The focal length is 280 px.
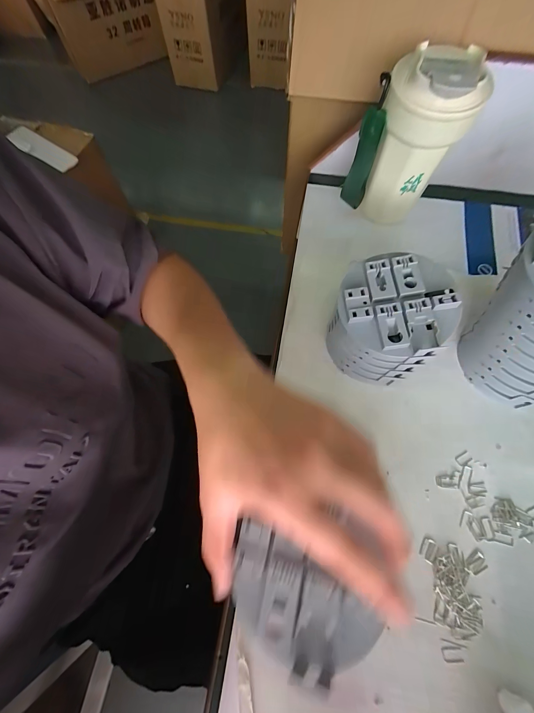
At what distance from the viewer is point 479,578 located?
23.8cm

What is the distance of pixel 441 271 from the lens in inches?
9.81

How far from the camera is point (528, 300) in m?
0.210

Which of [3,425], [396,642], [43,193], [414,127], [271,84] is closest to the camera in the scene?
[3,425]

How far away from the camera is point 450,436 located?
279 millimetres

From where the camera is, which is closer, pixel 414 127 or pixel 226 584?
pixel 226 584

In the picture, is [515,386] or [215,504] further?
[515,386]

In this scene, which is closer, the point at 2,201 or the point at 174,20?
the point at 2,201

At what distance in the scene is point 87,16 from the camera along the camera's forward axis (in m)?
1.489

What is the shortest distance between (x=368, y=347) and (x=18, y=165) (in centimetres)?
28.9

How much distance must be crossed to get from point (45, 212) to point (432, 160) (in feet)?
1.161

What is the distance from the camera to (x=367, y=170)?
1.058ft

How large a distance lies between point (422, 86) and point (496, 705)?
0.494 metres

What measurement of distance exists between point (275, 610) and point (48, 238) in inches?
11.69

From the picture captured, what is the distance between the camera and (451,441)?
10.93 inches

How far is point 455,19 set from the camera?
0.354 meters

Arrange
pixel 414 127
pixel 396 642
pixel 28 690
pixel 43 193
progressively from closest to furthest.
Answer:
pixel 43 193, pixel 396 642, pixel 414 127, pixel 28 690

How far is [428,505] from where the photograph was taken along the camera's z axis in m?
0.259

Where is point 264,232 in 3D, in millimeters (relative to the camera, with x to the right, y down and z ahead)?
(-11, -623, 1399)

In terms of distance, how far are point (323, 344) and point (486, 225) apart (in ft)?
1.019

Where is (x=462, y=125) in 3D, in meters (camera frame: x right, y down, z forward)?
(0.179, -0.211, 0.255)

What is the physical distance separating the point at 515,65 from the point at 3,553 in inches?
23.98

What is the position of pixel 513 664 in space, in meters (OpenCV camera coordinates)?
(0.192, 0.241, 0.217)
